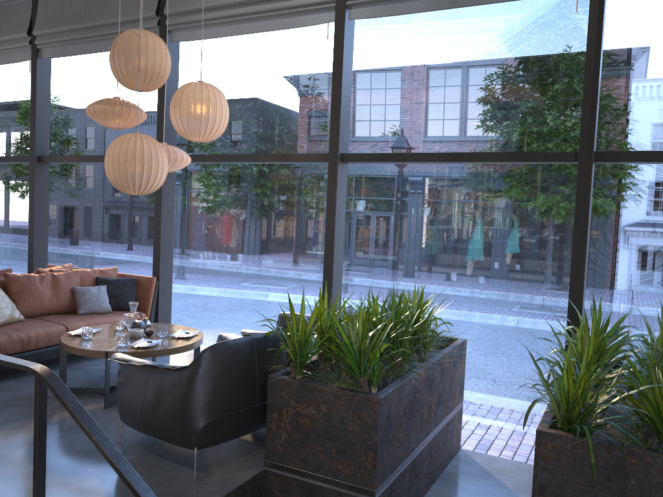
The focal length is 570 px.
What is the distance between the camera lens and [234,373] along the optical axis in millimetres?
3274

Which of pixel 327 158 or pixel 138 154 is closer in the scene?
pixel 138 154

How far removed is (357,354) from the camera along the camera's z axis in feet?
10.4

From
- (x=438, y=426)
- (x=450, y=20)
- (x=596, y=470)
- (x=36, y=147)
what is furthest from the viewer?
(x=36, y=147)

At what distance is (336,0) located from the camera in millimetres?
5057

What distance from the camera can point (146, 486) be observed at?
6.45ft

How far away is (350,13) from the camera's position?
5.04 meters

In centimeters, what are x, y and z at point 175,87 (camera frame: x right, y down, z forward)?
(-167, -172, 613)

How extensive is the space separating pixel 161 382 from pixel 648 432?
2.61m

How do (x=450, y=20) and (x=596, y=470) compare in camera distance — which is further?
(x=450, y=20)

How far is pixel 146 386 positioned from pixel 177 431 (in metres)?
0.33

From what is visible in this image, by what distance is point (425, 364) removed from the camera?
3745 millimetres

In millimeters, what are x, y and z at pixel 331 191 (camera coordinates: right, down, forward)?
(3, -507, 5135)

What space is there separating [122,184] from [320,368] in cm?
210

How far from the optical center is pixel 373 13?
494cm

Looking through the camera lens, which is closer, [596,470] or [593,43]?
[596,470]

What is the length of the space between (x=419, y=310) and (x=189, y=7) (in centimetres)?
394

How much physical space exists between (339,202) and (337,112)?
2.61 ft

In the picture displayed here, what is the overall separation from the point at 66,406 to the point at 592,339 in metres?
2.59

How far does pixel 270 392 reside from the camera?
130 inches

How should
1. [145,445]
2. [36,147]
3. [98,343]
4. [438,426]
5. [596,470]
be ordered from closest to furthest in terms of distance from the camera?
[596,470] → [145,445] → [438,426] → [98,343] → [36,147]

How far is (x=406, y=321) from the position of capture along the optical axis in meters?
4.09

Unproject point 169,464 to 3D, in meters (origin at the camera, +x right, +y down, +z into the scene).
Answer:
(-0.93, 1.25, 3.32)
